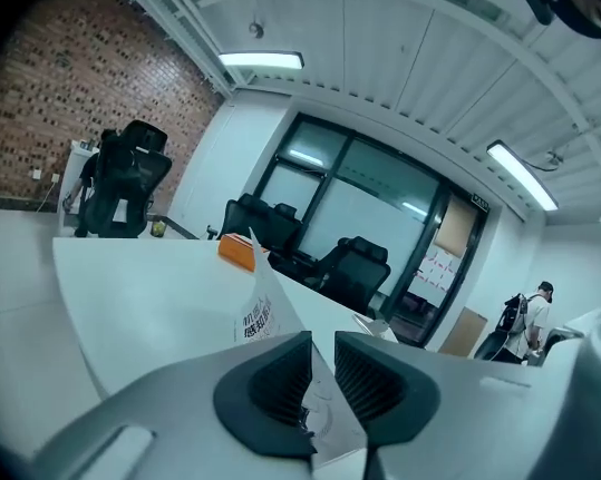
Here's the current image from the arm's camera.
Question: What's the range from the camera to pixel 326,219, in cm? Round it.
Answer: Approximately 235 cm.

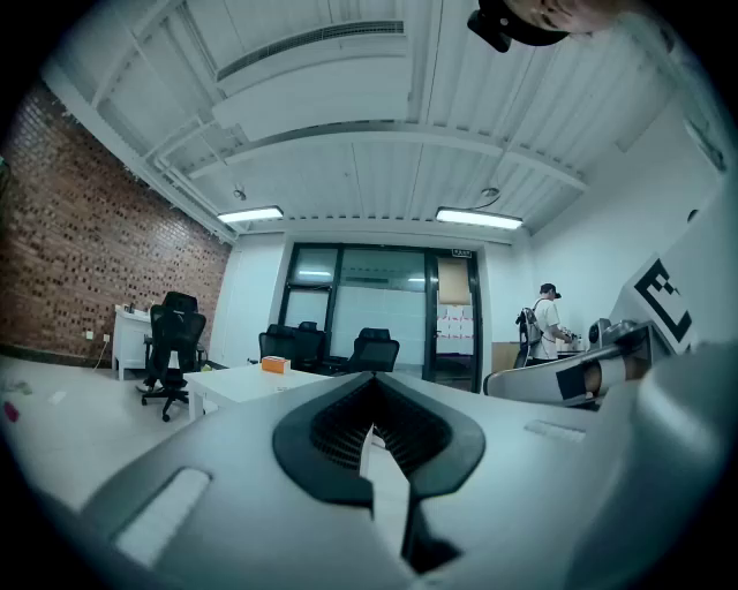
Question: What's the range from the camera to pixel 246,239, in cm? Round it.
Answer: Approximately 298 cm.

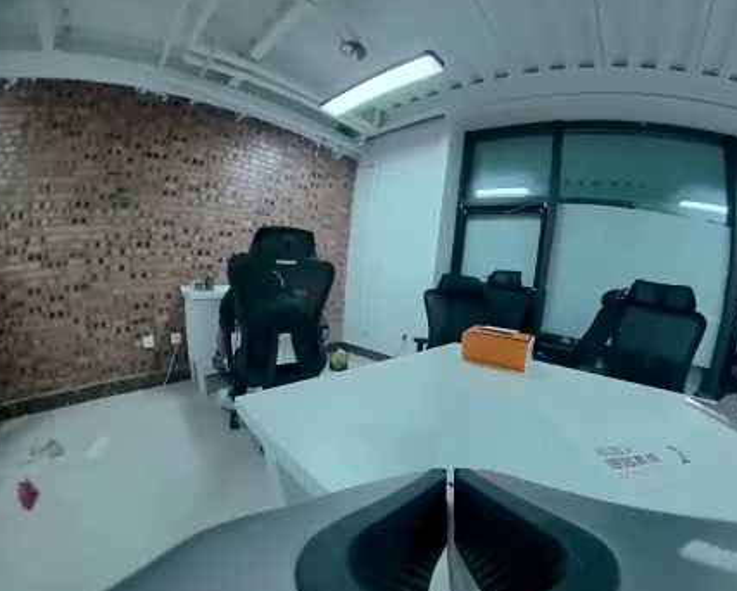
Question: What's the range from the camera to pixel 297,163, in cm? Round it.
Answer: Approximately 281 cm.

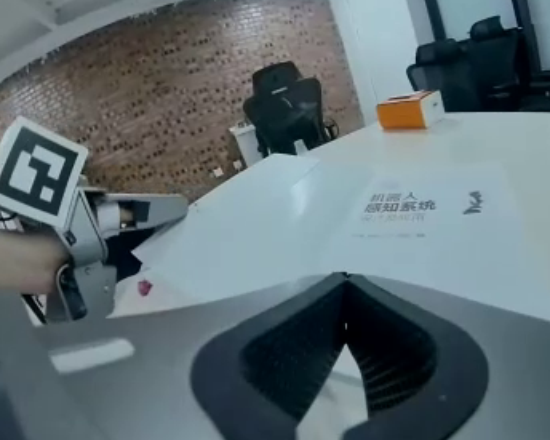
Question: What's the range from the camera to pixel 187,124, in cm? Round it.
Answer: Approximately 265 cm.

